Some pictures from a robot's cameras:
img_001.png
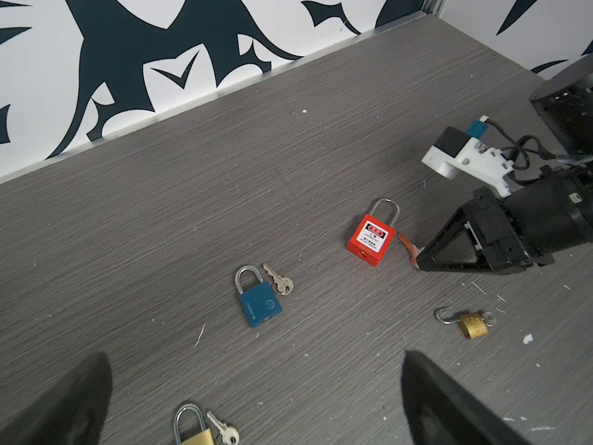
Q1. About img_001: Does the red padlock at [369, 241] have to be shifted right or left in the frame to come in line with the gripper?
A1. left

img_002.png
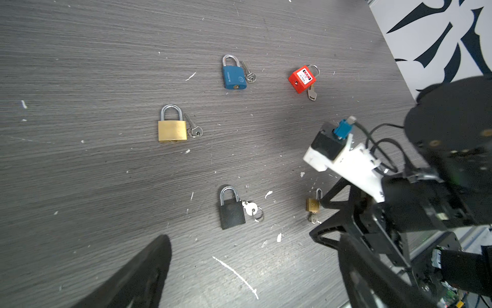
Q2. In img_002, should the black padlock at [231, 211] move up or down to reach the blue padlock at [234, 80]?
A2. up

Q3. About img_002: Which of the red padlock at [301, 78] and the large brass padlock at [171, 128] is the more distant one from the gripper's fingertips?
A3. red padlock

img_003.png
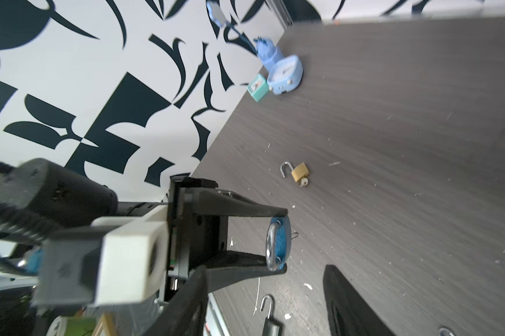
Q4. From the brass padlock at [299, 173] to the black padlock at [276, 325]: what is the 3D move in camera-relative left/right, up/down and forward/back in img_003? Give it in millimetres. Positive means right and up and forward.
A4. -53, -237, -86

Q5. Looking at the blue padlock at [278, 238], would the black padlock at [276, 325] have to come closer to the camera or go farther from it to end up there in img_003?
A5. closer

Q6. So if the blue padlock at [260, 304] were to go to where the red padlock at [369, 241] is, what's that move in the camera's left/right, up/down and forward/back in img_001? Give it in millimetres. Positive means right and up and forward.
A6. +129, +60, +28

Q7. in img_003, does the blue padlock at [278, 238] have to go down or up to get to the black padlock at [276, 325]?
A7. down

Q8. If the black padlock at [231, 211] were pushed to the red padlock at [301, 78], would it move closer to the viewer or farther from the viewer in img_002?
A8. farther

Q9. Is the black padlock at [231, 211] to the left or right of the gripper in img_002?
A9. left

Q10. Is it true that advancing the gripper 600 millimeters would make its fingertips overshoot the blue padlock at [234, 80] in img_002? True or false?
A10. True

